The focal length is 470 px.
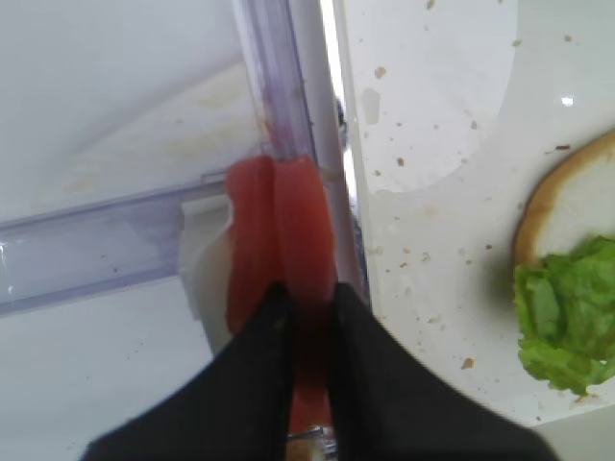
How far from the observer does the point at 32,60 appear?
0.141 metres

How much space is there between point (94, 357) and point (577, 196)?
19.3cm

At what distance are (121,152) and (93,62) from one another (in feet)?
0.094

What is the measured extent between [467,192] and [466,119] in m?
0.028

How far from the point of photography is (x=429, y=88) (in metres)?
0.160

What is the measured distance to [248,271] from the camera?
0.113m

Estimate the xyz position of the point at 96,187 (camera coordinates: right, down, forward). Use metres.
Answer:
(-0.072, -0.007, 0.160)

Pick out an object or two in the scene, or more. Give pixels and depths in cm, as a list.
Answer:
- upright tomato slices [288, 239]: 10.7 cm
- tray [403, 239]: 18.4 cm

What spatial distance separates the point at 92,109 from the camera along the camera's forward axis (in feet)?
0.490

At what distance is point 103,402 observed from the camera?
199 millimetres

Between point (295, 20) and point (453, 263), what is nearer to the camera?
point (295, 20)

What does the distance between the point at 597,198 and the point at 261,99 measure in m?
0.125

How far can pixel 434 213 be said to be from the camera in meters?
0.181

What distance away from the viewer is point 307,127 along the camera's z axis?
0.161m

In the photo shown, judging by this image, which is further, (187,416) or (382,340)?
(382,340)

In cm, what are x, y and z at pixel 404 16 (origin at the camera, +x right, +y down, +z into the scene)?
(3.0, -6.0, 14.9)

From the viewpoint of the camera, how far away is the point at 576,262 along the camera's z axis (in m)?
0.178

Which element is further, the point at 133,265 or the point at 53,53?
the point at 133,265
